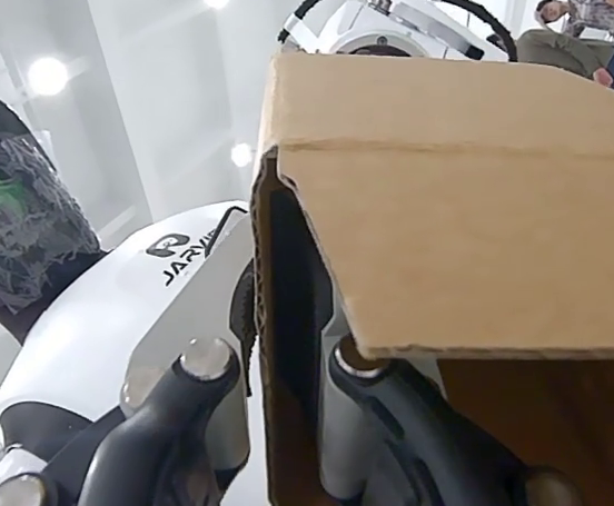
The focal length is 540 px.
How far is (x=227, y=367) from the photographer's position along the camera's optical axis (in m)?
0.091

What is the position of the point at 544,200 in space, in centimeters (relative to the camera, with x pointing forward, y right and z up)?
(10.6, 4.7, 1.0)

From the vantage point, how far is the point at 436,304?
0.264 feet

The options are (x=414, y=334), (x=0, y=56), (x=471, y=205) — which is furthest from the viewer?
(x=0, y=56)

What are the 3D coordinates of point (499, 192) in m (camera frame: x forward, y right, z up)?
(0.108, 0.039, 0.012)

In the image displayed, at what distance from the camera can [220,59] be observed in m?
4.966

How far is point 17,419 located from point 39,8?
4.669 m

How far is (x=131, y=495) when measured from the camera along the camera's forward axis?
2.79 inches

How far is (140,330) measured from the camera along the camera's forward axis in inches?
14.81

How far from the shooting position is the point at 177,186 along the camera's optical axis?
4.949 m

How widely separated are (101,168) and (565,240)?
492.5 centimetres

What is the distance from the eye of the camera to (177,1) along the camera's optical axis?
456.7 cm

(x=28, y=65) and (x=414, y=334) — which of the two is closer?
(x=414, y=334)

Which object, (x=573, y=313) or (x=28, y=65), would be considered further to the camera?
(x=28, y=65)

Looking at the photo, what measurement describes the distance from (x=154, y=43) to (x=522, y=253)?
4908 millimetres

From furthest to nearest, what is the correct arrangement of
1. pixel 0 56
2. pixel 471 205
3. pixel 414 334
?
pixel 0 56, pixel 471 205, pixel 414 334

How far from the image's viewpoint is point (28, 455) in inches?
15.14

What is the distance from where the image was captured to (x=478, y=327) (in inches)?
3.06

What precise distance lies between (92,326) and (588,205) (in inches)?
14.52

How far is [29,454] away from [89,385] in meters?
0.072

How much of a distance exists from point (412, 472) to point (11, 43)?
4860mm

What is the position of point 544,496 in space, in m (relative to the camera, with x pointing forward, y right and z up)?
(0.075, 0.033, -0.035)
